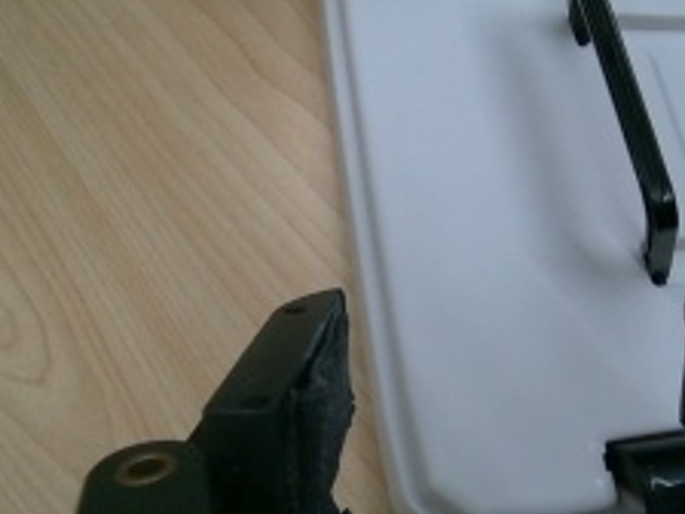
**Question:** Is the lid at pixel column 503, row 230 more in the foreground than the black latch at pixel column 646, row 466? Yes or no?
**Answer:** No.

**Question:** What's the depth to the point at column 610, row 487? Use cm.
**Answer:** 16.6 centimeters.

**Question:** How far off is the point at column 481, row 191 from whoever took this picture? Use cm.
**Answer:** 20.5 centimeters.

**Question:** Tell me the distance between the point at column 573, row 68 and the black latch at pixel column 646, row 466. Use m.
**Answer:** 0.141 meters.

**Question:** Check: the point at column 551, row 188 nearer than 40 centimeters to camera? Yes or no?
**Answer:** Yes.

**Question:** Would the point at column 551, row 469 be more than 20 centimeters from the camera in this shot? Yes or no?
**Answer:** No.

